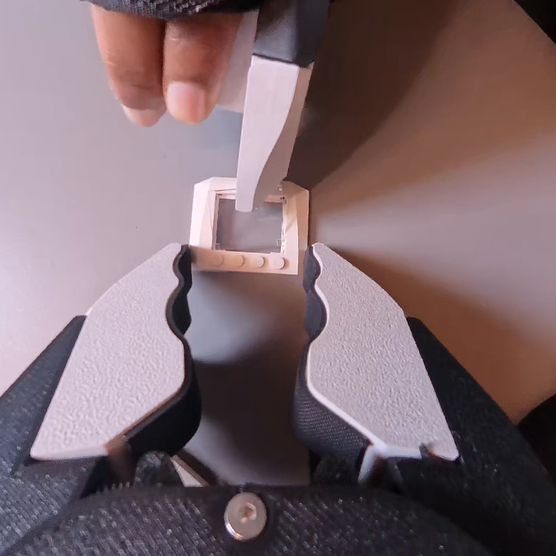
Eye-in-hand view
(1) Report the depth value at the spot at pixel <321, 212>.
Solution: 6.0 inches
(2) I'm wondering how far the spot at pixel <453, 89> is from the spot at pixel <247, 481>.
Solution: 7.4 inches
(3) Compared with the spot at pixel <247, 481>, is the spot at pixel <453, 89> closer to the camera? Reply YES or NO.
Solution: NO
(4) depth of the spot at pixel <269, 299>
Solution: 5.7 inches
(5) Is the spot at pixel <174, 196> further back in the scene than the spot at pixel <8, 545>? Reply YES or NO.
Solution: YES
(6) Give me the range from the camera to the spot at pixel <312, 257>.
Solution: 4.7 inches
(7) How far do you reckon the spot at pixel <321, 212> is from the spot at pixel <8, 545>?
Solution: 5.3 inches
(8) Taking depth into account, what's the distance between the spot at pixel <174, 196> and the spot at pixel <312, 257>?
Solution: 2.7 inches
